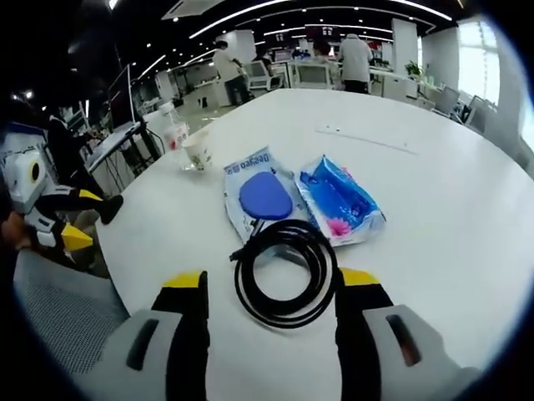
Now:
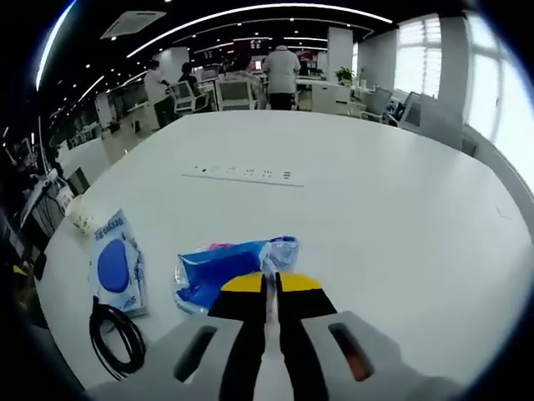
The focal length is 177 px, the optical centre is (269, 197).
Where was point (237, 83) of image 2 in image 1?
[316, 66]
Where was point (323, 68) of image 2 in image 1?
[389, 60]
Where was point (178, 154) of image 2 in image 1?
[296, 116]
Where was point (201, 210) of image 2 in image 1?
[350, 158]
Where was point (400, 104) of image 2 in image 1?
[465, 106]
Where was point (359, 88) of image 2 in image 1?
[426, 84]
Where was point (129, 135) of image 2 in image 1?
[196, 110]
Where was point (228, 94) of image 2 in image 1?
[306, 77]
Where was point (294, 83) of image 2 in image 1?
[368, 72]
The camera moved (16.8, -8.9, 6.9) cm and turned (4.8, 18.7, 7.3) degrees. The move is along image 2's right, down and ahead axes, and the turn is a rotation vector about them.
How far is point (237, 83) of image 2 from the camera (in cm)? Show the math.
In image 1: (316, 66)
Lens distortion: too large to triangulate
Estimated depth ≈ 180.9 cm
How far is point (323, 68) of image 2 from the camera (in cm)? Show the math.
In image 1: (389, 60)
Lens distortion: too large to triangulate
Estimated depth ≈ 408.1 cm
